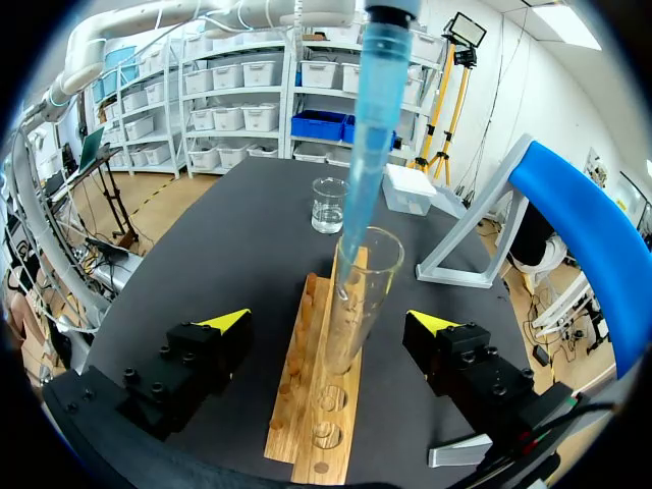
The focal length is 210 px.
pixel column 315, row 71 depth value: 1297 millimetres
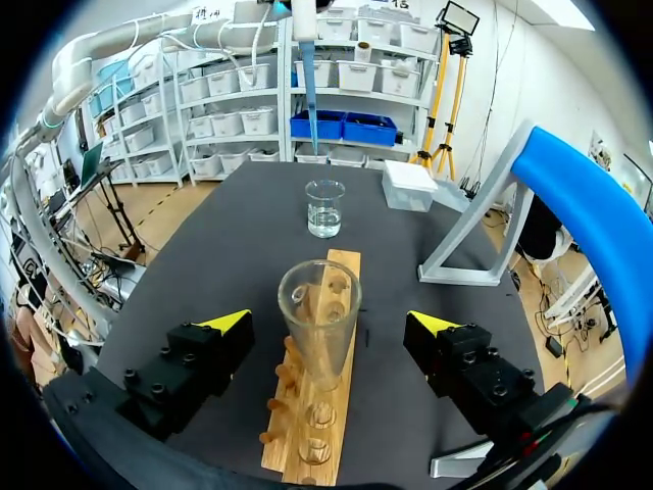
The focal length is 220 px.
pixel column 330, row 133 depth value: 1535 millimetres
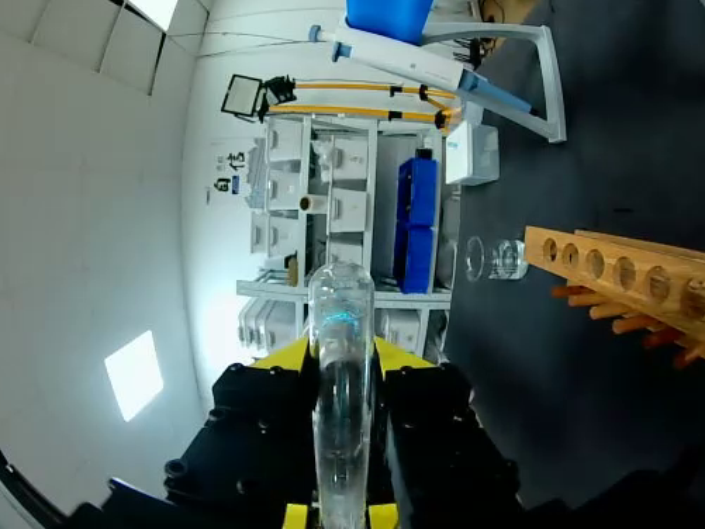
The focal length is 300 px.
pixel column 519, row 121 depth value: 279 millimetres
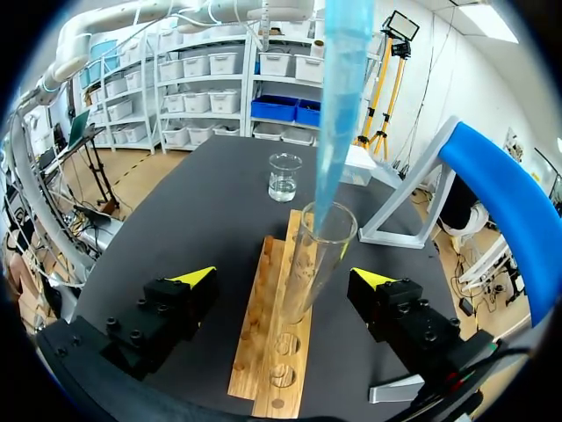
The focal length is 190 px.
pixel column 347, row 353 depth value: 172 millimetres
